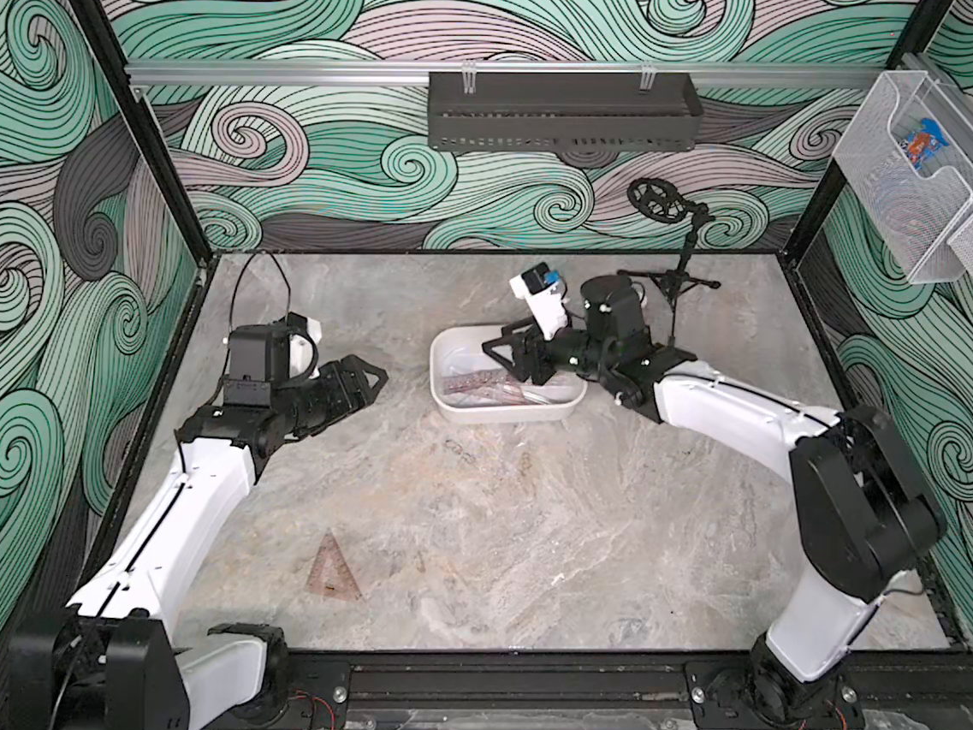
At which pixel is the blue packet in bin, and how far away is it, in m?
(920, 148), 0.857 m
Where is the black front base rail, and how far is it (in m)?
(916, 683), 0.766 m
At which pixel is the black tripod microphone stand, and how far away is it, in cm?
(663, 201), 98.4 cm
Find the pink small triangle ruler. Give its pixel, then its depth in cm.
(331, 572), 84.6 cm
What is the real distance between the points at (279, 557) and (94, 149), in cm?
65.8
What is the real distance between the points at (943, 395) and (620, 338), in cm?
54.9
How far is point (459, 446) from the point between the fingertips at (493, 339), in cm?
20.3
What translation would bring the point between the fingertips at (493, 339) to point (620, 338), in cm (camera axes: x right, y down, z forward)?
13.8, -1.1, -16.8
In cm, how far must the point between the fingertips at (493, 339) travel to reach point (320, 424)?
26.3
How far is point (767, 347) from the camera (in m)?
1.099
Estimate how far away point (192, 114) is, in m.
1.046
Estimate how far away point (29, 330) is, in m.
0.792
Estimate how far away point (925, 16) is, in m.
0.891
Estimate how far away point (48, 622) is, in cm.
40.6
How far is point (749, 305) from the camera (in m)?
1.156
